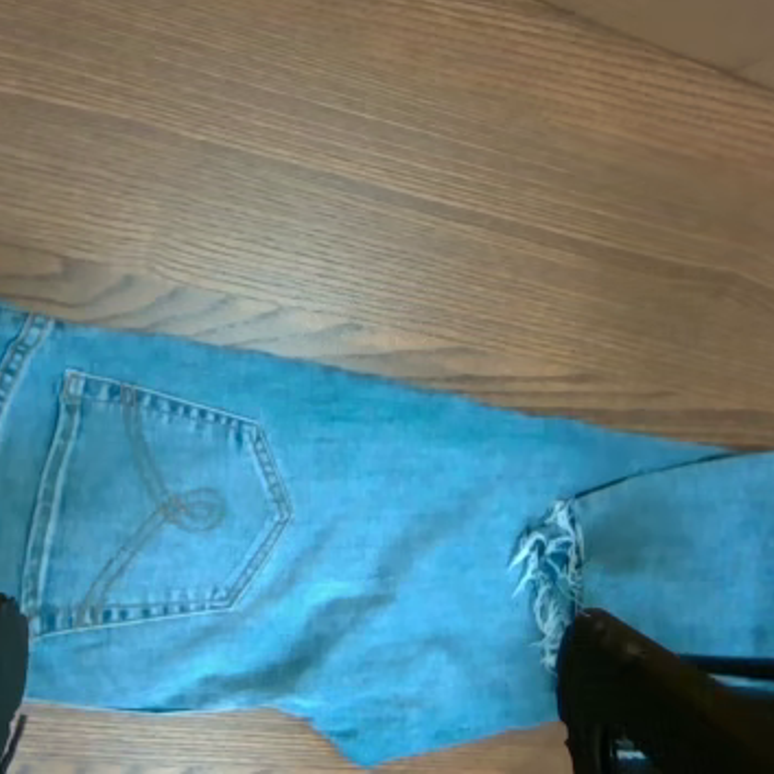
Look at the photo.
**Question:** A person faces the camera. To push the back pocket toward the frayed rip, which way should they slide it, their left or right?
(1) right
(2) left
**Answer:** 2

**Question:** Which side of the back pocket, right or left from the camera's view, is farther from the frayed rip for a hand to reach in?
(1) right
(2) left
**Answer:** 2

